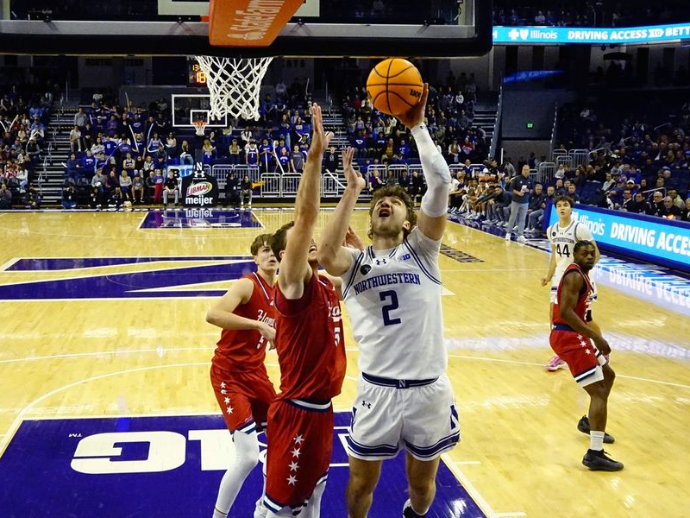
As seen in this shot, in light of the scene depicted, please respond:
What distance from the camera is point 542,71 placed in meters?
38.1

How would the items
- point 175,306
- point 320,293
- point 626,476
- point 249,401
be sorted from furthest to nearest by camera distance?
point 175,306, point 626,476, point 249,401, point 320,293

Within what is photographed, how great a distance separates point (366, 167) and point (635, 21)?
44.4ft

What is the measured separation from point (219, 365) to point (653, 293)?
31.5ft

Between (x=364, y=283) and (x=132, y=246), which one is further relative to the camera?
(x=132, y=246)

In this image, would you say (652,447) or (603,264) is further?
(603,264)

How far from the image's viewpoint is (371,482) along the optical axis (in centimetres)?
412

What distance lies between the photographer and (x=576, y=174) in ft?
86.4

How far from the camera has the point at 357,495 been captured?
13.6 feet

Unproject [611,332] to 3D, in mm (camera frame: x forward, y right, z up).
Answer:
(10352, 3289, -912)

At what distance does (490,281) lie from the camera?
13.9 meters

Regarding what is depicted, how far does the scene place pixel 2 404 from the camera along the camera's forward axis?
7.34 m

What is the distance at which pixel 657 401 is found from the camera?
771 cm

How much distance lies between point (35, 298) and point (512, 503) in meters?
8.96

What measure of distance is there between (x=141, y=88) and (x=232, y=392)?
3092 cm

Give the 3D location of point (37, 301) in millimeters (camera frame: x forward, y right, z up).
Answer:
(12036, -4478, -622)

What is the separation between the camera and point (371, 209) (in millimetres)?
4202

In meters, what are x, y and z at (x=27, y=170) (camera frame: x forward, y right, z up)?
(27.88, -10.73, 2.98)

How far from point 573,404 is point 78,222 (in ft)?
58.4

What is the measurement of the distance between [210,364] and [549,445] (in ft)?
12.4

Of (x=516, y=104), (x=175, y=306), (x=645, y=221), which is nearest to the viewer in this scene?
(x=175, y=306)

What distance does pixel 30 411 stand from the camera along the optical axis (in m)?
7.15

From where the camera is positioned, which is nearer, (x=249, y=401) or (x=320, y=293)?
(x=320, y=293)
